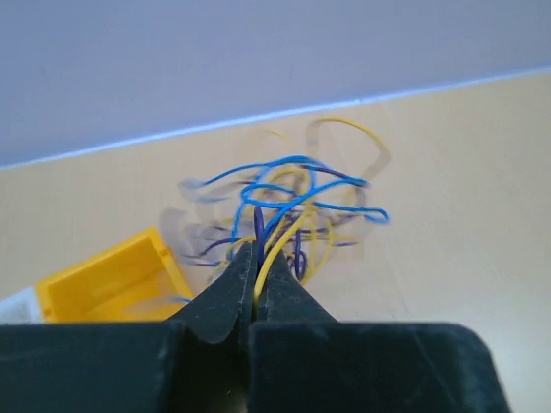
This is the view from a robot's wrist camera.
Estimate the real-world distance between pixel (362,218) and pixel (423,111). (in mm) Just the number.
221

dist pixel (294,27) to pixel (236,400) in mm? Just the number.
468

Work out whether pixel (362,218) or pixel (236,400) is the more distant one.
pixel (362,218)

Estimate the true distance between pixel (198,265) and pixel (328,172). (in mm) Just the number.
208

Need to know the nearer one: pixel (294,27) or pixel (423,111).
pixel (294,27)

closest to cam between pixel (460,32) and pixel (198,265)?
pixel (198,265)

